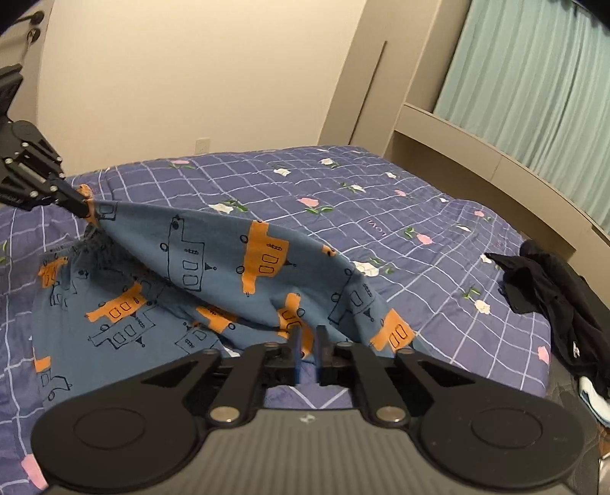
Query: whether the cloth near (214,259) is farther from the viewer than the surface at (323,196)
Write 1 for yes and 0 for no.
Result: 0
Query: The surface at (217,164) vs the surface at (181,68), which is nearer the lens? Answer in a sentence.
Result: It looks like the surface at (217,164) is nearer.
